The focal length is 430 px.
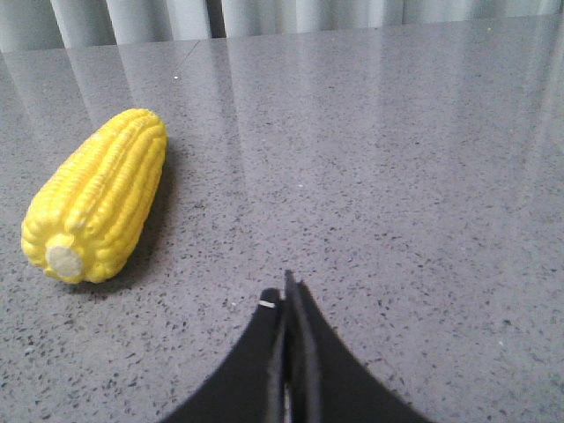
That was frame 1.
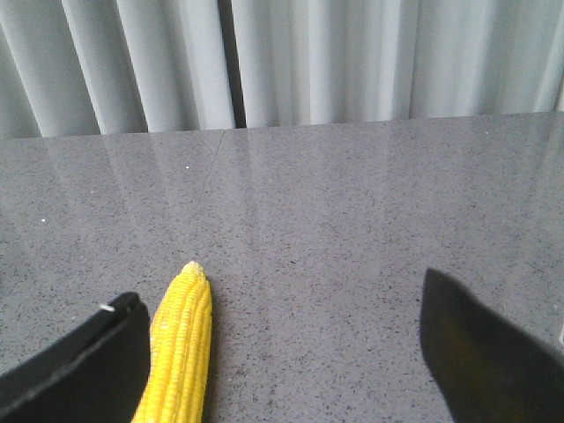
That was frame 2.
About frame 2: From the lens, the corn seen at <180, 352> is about 30.5 centimeters away.
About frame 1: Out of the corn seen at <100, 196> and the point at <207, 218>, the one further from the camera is the point at <207, 218>.
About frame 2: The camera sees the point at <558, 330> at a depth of 35.5 centimeters.
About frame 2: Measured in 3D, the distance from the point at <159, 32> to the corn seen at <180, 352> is 56.8 centimeters.
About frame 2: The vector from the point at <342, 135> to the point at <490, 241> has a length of 31.7 centimeters.
